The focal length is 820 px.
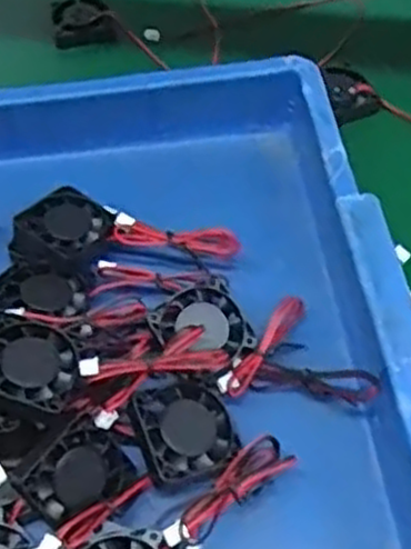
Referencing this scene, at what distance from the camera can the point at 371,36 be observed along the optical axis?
1.680 feet

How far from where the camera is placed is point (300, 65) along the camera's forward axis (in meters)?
0.44

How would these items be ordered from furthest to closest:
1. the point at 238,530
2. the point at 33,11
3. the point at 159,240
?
the point at 33,11 → the point at 159,240 → the point at 238,530

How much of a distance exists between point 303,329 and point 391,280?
5.9 centimetres

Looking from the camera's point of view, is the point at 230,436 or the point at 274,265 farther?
the point at 274,265

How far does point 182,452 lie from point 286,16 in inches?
13.49

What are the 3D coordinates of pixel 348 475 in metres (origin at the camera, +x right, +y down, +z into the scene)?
(0.060, 0.084, 0.356)

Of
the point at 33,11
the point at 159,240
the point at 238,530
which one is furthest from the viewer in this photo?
the point at 33,11

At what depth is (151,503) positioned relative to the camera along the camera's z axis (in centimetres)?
34.2

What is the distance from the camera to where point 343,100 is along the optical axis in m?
0.48

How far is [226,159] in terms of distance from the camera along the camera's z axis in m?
0.45

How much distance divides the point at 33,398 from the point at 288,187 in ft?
0.60

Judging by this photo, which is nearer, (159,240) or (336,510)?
(336,510)

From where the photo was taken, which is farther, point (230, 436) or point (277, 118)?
point (277, 118)

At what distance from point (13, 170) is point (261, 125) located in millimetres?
142

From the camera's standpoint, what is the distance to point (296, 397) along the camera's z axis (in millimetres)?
372

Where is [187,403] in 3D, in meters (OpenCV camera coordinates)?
(-0.008, 0.055, 0.356)

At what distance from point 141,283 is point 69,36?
0.23 m

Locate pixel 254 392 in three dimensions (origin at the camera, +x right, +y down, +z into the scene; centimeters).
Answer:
(2.2, 5.2, 37.2)

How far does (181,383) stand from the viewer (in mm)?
356

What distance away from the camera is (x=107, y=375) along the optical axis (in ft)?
1.14

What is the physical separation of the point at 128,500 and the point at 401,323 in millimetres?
131

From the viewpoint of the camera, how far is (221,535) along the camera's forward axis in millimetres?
341
